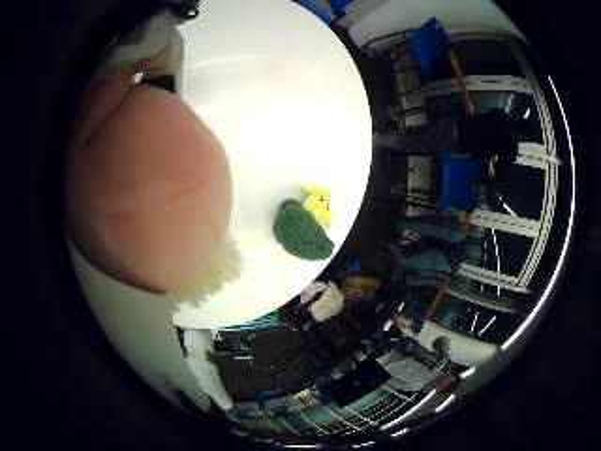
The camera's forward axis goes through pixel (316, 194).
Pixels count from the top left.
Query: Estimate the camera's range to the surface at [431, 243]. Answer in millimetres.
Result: About 1046 millimetres.
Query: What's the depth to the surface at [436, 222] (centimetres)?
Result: 95.2 centimetres from the camera.
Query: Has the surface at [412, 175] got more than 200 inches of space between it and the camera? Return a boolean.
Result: false
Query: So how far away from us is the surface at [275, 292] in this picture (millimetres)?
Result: Its depth is about 312 millimetres.
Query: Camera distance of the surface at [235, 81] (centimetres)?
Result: Estimated at 21.1 centimetres.
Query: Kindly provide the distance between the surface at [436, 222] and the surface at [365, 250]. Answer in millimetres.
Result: Straight line: 1010 millimetres.
